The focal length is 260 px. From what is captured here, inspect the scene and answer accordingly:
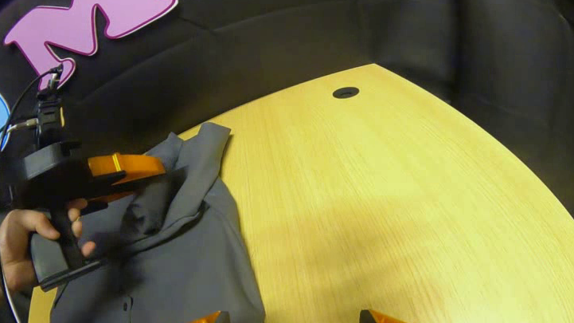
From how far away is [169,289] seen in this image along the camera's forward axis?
0.823 feet

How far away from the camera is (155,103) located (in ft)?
1.741

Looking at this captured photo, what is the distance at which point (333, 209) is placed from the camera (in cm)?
27.8

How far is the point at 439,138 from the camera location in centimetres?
31.1

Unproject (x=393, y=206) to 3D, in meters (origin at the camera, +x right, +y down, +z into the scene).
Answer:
(0.115, 0.050, 0.253)

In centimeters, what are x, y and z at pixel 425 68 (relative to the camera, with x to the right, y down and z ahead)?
(35.6, -29.8, 56.6)

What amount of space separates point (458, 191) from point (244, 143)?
0.368 m

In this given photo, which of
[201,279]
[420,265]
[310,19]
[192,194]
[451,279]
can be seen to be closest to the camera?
[451,279]

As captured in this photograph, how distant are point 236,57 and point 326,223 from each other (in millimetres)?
443

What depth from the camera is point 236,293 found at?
0.220 metres

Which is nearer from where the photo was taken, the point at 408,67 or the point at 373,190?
the point at 373,190

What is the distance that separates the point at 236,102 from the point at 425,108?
42.8cm

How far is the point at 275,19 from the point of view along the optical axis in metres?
0.459

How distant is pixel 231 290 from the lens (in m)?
0.223

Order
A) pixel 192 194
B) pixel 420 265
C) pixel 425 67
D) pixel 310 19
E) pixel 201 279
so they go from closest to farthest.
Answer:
1. pixel 420 265
2. pixel 201 279
3. pixel 192 194
4. pixel 310 19
5. pixel 425 67

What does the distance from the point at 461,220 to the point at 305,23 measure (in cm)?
50.4

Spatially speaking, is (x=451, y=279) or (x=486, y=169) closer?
(x=451, y=279)

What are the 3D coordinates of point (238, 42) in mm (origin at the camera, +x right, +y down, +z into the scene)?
(-99, -290, 482)

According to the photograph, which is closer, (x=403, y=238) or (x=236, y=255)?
(x=403, y=238)

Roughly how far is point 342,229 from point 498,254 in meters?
0.167

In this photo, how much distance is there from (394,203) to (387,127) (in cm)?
16.4

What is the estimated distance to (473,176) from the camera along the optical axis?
9.52 inches

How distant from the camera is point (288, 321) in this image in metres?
0.187
